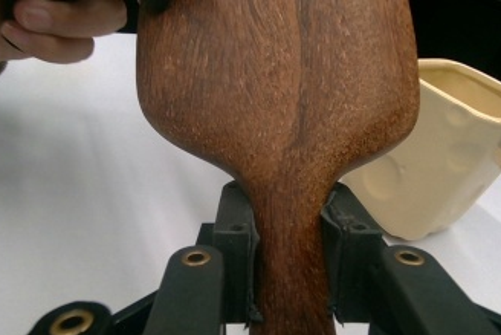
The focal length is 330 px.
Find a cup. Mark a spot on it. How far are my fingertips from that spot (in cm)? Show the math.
Where the fingertips would meet: at (280, 208), depth ≈ 11.2 cm
Cup: at (420, 185), depth ≈ 21.3 cm
Forward = object depth - fingertip depth = 21.3 - 11.2 = 10.1 cm
Right of the fingertips ≈ 9.9 cm
Down from the fingertips ≈ -0.7 cm
Total distance = sqrt(forward^2 + right^2 + down^2) = sqrt(10.1^2 + 9.9^2 + (-0.7)^2) = 14.2 cm
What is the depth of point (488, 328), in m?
0.052
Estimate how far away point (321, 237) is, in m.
0.085
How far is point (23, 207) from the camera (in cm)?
20.9
